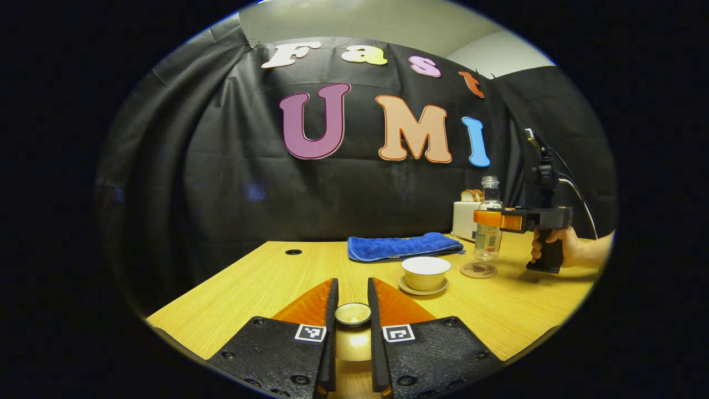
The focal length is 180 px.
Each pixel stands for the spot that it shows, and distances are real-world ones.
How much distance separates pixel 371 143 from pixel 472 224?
47.9 centimetres

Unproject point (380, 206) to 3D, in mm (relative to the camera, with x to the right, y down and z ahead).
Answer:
(78, 13, 647)

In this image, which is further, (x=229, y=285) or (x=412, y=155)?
(x=412, y=155)

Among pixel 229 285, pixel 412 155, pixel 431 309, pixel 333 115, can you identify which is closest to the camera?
pixel 431 309

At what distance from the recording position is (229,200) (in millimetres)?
525

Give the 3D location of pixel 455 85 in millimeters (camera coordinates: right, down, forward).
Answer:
(504, -699, 632)

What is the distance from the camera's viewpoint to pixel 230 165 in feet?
1.692

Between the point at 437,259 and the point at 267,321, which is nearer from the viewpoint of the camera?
the point at 267,321

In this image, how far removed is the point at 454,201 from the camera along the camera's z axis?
0.678m

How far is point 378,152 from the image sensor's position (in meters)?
0.599

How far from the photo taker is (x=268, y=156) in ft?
1.883

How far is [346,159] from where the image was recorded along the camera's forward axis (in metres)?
0.598

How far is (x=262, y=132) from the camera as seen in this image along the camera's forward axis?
1.811 ft

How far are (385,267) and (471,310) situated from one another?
24.8 centimetres

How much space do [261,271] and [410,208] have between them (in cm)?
54.8

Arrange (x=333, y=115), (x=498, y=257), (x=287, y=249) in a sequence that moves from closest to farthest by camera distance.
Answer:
(x=498, y=257), (x=333, y=115), (x=287, y=249)

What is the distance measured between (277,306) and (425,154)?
2.232 feet

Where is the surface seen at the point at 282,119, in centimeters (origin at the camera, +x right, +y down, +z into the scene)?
(-28.3, -35.2, 55.9)

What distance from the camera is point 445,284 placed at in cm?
24.8

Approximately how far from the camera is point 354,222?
65.3 centimetres

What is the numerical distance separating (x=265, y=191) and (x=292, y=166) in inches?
5.61

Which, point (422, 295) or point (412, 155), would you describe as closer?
point (422, 295)

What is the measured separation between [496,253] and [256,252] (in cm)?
62.8
